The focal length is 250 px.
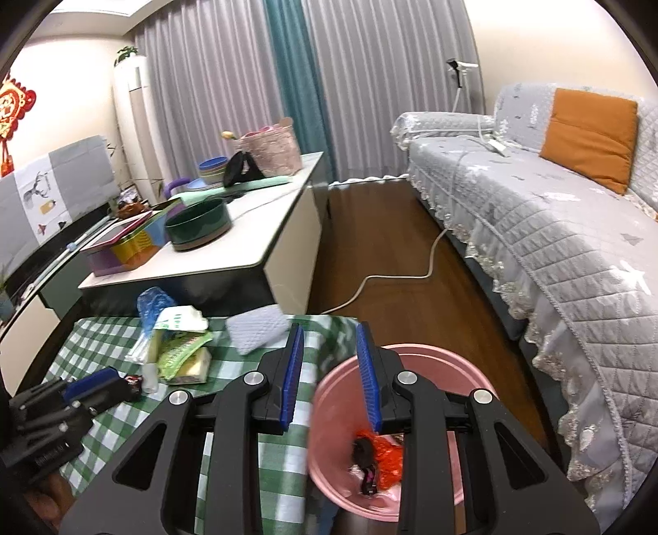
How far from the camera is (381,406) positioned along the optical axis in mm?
68

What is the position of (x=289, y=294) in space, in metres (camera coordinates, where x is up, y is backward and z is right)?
(-0.046, -0.486, -0.077)

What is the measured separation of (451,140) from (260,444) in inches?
59.59

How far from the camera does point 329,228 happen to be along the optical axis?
140.6 centimetres

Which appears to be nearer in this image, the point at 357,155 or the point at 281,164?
the point at 281,164

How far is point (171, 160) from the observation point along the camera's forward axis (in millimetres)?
1896

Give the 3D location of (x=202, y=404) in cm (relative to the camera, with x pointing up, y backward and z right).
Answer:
(-4.5, -6.9, -4.3)

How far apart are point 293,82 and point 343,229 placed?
1365 mm

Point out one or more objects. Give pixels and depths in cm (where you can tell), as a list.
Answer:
- white cable (395, 277)
- grey quilted sofa (555, 231)
- white counter (247, 231): 46.5 cm
- green bowl (198, 224): 42.4 cm
- pink bin (411, 362): 35.0 cm
- green checked table (103, 342)

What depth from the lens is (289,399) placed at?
7.6 cm

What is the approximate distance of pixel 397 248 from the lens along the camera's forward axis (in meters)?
1.10

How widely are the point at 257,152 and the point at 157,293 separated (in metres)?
0.61

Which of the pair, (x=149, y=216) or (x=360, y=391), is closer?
(x=360, y=391)

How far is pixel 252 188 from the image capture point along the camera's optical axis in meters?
0.75

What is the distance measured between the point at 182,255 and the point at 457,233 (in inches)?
34.09

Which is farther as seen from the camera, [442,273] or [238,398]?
[442,273]

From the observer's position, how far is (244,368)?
31.9 cm

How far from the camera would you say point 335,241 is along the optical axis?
1.25m
